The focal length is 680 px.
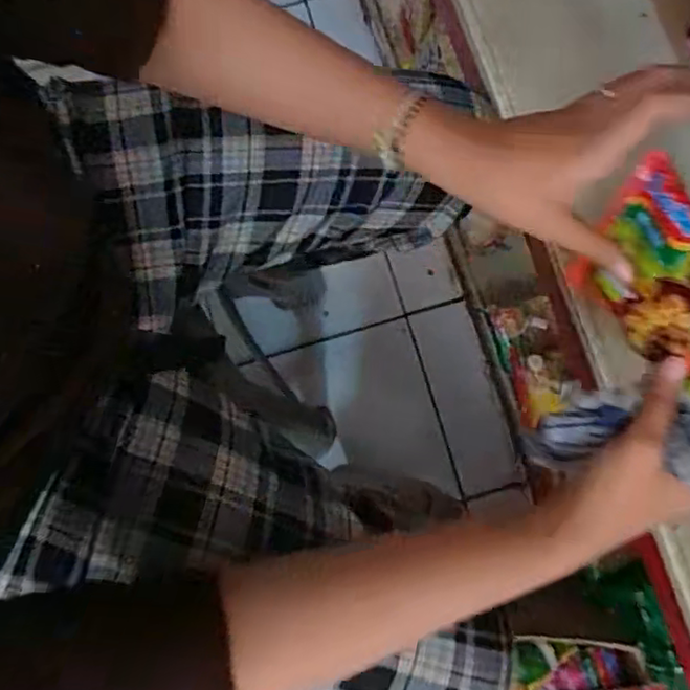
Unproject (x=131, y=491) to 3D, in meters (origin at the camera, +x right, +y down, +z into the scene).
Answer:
(-0.149, 0.101, 0.496)

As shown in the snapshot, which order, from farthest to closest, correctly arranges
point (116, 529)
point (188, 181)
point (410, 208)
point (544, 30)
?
point (544, 30), point (410, 208), point (188, 181), point (116, 529)

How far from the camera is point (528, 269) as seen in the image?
1.03 m

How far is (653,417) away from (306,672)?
0.25 metres

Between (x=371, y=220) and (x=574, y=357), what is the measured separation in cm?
44.6

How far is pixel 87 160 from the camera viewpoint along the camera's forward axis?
1.705 feet

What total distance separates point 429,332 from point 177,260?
2.770ft

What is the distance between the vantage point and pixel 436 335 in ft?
4.34

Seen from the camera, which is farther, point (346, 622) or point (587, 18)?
point (587, 18)

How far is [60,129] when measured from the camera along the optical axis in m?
0.51

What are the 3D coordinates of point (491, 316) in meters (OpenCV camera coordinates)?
(0.219, -0.043, 0.992)

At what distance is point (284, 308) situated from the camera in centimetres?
106.7

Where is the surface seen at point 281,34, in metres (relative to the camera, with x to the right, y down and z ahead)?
(-0.039, -0.191, 0.406)

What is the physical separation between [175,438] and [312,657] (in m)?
0.20

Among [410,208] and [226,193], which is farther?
[410,208]

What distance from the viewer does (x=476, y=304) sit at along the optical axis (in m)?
1.03

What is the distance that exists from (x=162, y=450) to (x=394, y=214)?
282mm

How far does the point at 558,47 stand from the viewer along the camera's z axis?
679mm

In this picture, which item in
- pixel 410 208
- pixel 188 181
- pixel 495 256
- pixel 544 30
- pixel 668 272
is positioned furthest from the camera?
pixel 495 256

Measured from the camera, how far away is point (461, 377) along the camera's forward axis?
1.30 meters

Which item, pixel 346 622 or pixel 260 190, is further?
pixel 260 190

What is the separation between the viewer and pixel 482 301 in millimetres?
1024

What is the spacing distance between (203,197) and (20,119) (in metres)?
0.14
